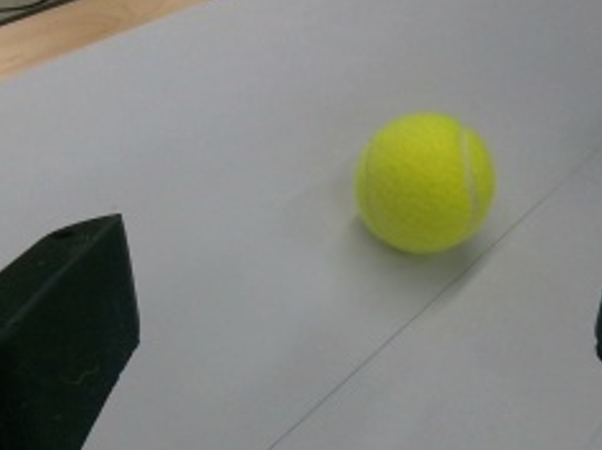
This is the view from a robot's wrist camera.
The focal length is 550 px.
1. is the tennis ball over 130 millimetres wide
no
